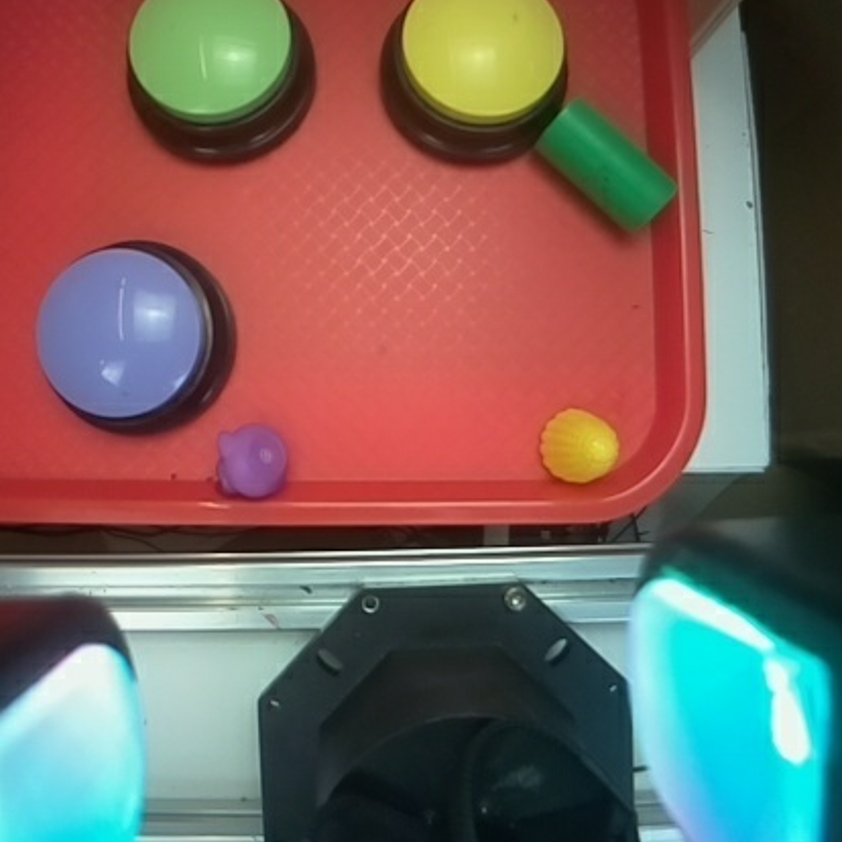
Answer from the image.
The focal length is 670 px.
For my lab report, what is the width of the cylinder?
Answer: 3.0 centimetres
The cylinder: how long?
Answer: 6.0 centimetres
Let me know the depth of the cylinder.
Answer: 28.7 centimetres
